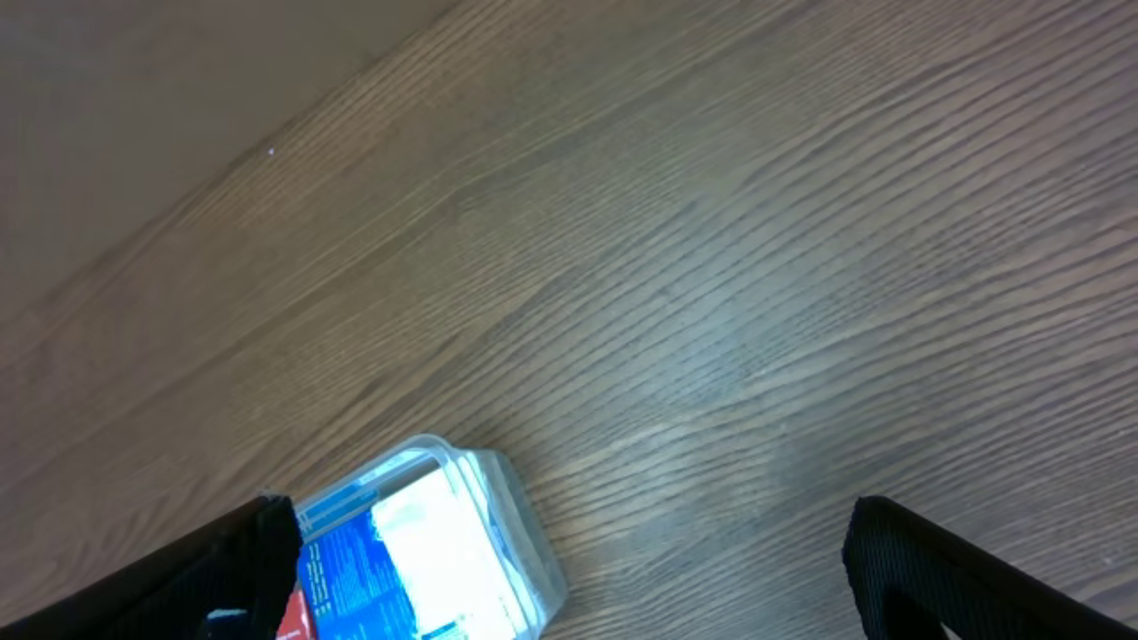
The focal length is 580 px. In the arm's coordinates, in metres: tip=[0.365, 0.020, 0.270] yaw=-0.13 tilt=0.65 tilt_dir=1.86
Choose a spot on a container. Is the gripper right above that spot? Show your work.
Container: at (509, 523)
Going straight down, the gripper lands at: (698, 442)
Offset right in the image ≈ -0.111 m
Offset up in the image ≈ -0.050 m
Image right, in the arm's axes = (cos(yaw), sin(yaw)) = (cos(-0.13), sin(-0.13)) = (0.992, -0.130)
Image up, in the arm's axes = (-sin(yaw), cos(yaw)) = (0.130, 0.992)
Move = offset right × image right + offset up × image up = -0.111 × (0.992, -0.130) + (-0.050) × (0.130, 0.992) = (-0.117, -0.035) m
Goal = tip + move = (0.365, 0.020) + (-0.117, -0.035) = (0.248, -0.015) m
Length of the move = √((-0.117)² + (-0.035)²) = 0.122 m
Lined up (within 0.02 m)? 0.122 ≥ 0.02, so no
